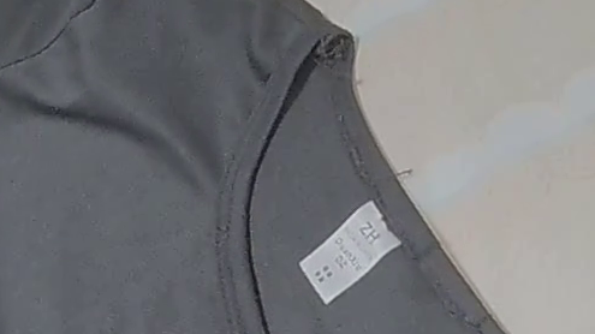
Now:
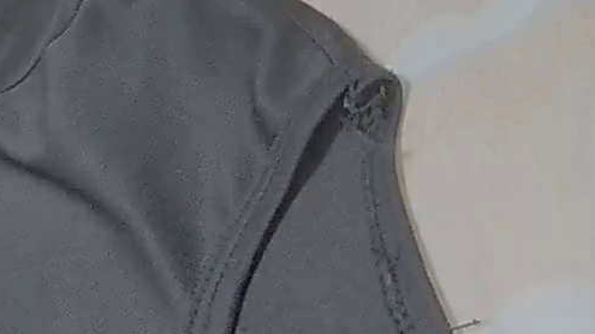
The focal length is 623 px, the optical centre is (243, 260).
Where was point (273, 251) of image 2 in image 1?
[273, 147]
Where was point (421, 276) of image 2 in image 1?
[374, 149]
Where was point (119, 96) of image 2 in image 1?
[143, 54]
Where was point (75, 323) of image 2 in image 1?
[122, 215]
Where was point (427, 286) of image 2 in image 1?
[378, 154]
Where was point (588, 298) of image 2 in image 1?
[475, 153]
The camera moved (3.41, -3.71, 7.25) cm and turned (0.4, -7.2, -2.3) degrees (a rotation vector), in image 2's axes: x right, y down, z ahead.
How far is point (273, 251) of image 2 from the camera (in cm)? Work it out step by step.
Match in image 1: (273, 147)
Lens distortion: small
With the camera's turn undone = (273, 147) rotated by (-0.4, 7.2, 2.3) degrees = (357, 153)
Parallax in y = 153 - 251 = -98 px
Pixels from centre = 153 - 260 = -107 px
Depth = (focal length · move down - pixels from centre · move ahead) / parallax = (623 · (-3.71) - (-107) · 7.25) / (-98) = (-2311.33 - (-775.75)) / (-98) = -1535.58 / (-98) = 15.7 cm
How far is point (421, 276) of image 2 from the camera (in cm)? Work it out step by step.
Match in image 1: (374, 149)
Lens distortion: small
With the camera's turn undone = (374, 149) rotated by (-0.4, 7.2, 2.3) degrees = (463, 157)
Parallax in y = 157 - 276 = -119 px
Pixels from centre = 157 - 260 = -103 px
Depth = (focal length · move down - pixels from centre · move ahead) / parallax = (623 · (-3.71) - (-103) · 7.25) / (-119) = (-2311.33 - (-746.75)) / (-119) = -1564.58 / (-119) = 13.1 cm
